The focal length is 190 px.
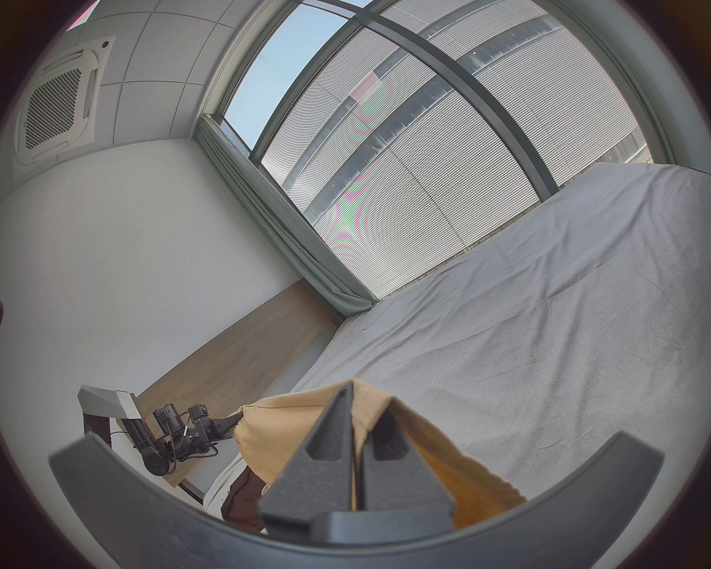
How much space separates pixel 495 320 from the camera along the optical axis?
0.407 metres

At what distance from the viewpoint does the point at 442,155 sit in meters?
0.910

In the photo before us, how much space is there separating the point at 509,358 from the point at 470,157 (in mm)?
1078

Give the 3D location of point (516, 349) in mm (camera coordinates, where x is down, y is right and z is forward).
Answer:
(127, 316, 295)

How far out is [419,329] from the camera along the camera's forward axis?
650 mm

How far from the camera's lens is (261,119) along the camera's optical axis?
1278mm

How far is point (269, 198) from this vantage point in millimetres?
1288

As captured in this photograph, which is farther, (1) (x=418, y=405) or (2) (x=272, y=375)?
(2) (x=272, y=375)

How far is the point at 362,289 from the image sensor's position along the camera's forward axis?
1360mm

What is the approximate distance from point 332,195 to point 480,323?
1.194 meters

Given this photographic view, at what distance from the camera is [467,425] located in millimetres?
247

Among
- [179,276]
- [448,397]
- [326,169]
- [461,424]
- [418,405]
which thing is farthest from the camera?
[326,169]

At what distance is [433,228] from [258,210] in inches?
50.81

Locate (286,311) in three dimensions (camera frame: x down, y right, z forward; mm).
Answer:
(178, -457, 1243)

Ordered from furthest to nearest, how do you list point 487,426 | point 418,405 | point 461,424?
point 418,405
point 461,424
point 487,426

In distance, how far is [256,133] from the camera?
1359mm

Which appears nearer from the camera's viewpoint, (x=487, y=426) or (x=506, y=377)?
(x=487, y=426)

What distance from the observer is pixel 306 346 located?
3.929 feet

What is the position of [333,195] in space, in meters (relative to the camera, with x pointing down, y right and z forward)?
(-0.619, -0.146, 1.257)

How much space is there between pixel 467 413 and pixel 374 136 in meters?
1.359

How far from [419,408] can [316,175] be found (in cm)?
143.2

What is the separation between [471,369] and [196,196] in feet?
6.436

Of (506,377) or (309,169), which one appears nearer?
(506,377)
